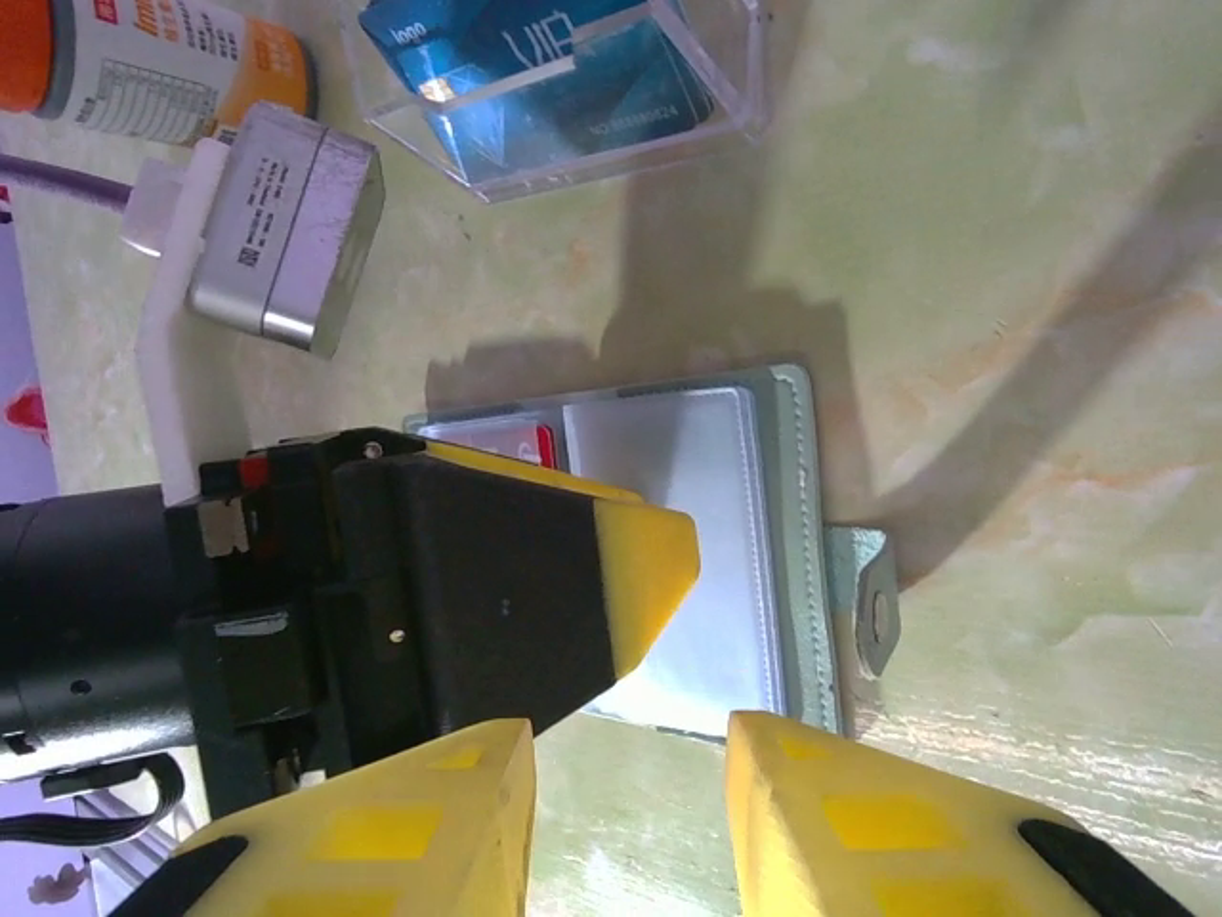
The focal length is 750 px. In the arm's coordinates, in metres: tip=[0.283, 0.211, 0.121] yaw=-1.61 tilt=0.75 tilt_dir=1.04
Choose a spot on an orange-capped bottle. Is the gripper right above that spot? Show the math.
Orange-capped bottle: at (153, 67)
Where the gripper would land: (915, 570)
Gap right in the image ≈ -0.230 m
Gap up in the image ≈ 0.157 m
Image right, in the arm's axes = (cos(yaw), sin(yaw)) = (cos(-1.61), sin(-1.61)) = (-0.039, -0.999)
Image up, in the arm's axes = (-sin(yaw), cos(yaw)) = (0.999, -0.039)
Move = gap right · image right + gap up · image up = -0.230 · (-0.039, -0.999) + 0.157 · (0.999, -0.039) = (0.166, 0.224) m
Goal = tip + move = (0.283, 0.211) + (0.166, 0.224) = (0.449, 0.435) m
Distance to move = √(0.166² + 0.224²) = 0.279 m
Lined up (within 0.02 m)? 0.279 ≥ 0.02, so no
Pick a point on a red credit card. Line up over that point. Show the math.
Red credit card: at (537, 446)
Where the gripper would land: (915, 570)
Gap right in the image ≈ -0.112 m
Gap up in the image ≈ 0.027 m
Image right, in the arm's axes = (cos(yaw), sin(yaw)) = (cos(-1.61), sin(-1.61)) = (-0.039, -0.999)
Image up, in the arm's axes = (-sin(yaw), cos(yaw)) = (0.999, -0.039)
Move = gap right · image right + gap up · image up = -0.112 · (-0.039, -0.999) + 0.027 · (0.999, -0.039) = (0.031, 0.111) m
Goal = tip + move = (0.283, 0.211) + (0.031, 0.111) = (0.314, 0.322) m
Distance to move = √(0.031² + 0.111²) = 0.115 m
Lined up before moving (within 0.02 m)? 0.115 ≥ 0.02, so no
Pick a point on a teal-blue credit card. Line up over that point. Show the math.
Teal-blue credit card: at (608, 111)
Where the gripper would land: (915, 570)
Gap right in the image ≈ -0.074 m
Gap up in the image ≈ 0.117 m
Image right, in the arm's axes = (cos(yaw), sin(yaw)) = (cos(-1.61), sin(-1.61)) = (-0.039, -0.999)
Image up, in the arm's axes = (-sin(yaw), cos(yaw)) = (0.999, -0.039)
Move = gap right · image right + gap up · image up = -0.074 · (-0.039, -0.999) + 0.117 · (0.999, -0.039) = (0.120, 0.069) m
Goal = tip + move = (0.283, 0.211) + (0.120, 0.069) = (0.403, 0.280) m
Distance to move = √(0.120² + 0.069²) = 0.138 m
Lined up before moving (within 0.02 m)? 0.138 ≥ 0.02, so no
